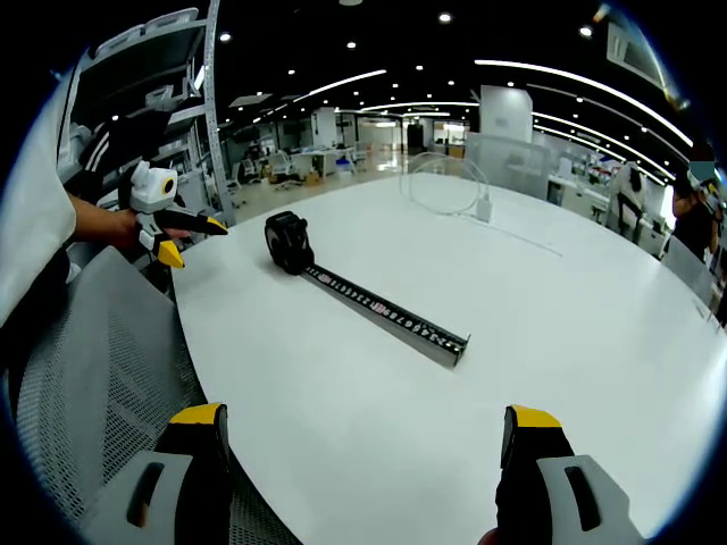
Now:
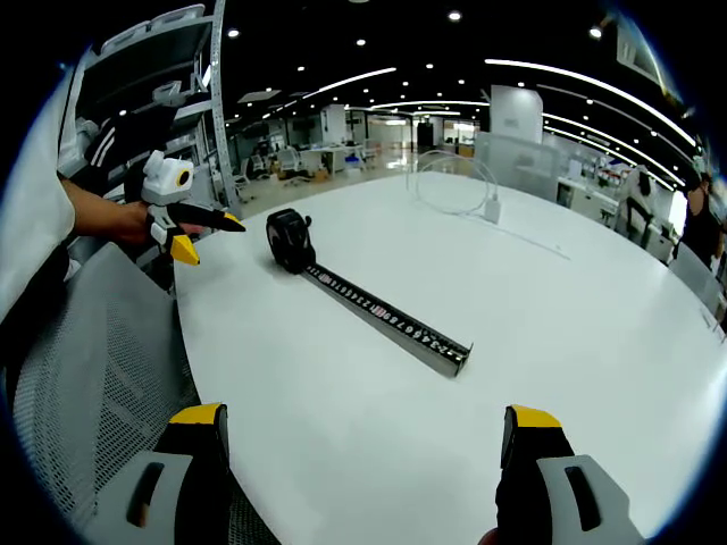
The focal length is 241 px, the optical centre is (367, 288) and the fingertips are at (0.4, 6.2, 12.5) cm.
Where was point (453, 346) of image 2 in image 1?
[451, 338]
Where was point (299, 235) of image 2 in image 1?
[298, 236]
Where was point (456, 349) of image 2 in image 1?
[454, 340]
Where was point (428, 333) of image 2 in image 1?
[427, 326]
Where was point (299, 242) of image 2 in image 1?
[298, 243]
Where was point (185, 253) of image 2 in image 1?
[172, 258]
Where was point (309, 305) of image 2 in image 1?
[308, 305]
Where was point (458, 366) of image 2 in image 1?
[456, 356]
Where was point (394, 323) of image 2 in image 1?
[394, 318]
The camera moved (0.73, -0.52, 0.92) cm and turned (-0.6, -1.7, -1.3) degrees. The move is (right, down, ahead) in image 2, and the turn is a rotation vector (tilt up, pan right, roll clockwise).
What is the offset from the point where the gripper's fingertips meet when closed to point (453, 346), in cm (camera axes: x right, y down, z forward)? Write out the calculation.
In image 1: (451, 338)
Lens distortion: small
Without the rotation = (451, 338) rotated by (0.6, 1.7, 1.3) degrees = (458, 338)
Disparity in y = 338 - 346 = -8 px, too small to triangulate
Depth: about 20.0 cm
Right of the camera: about 7.7 cm
Down from the camera: about 5.1 cm
From the fingertips = (right, down, depth) - fingertips = (7.7, 5.1, 20.0) - (0.4, 6.2, 12.5) = (7.3, -1.1, 7.5) cm
Would closing now pinch that exact spot? no
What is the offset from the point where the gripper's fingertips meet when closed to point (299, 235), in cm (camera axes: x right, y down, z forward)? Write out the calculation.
In image 1: (298, 236)
Lens distortion: small
Without the rotation = (298, 236) rotated by (0.6, 1.7, 1.3) degrees = (307, 232)
Disparity in x = 307 - 299 = 8 px, too small to triangulate
Depth: about 31.8 cm
Right of the camera: about -9.4 cm
Down from the camera: about -7.3 cm
From the fingertips = (right, down, depth) - fingertips = (-9.4, -7.3, 31.8) - (0.4, 6.2, 12.5) = (-9.8, -13.5, 19.3) cm
Would closing now pinch that exact spot? no
